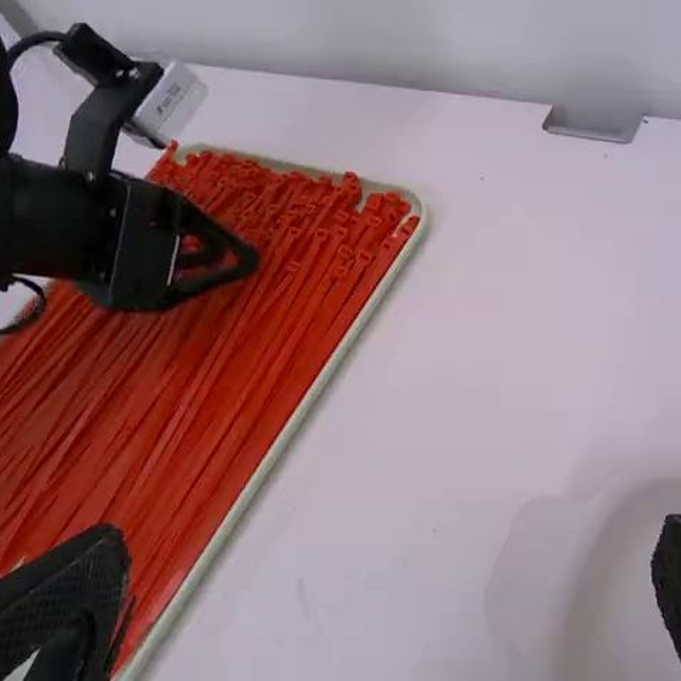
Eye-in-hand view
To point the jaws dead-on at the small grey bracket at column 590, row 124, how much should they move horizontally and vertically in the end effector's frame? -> Correction is 0.145 m to the right and 0.043 m up.
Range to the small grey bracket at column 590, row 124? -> Its depth is about 0.405 m.
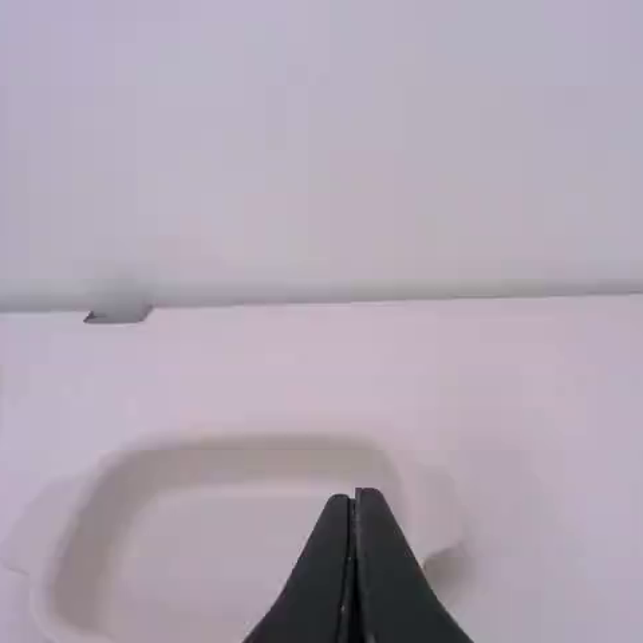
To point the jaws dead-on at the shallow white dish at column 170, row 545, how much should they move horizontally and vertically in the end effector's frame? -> Correction is 0.110 m to the left and 0.180 m down.
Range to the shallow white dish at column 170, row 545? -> Its depth is about 0.312 m.
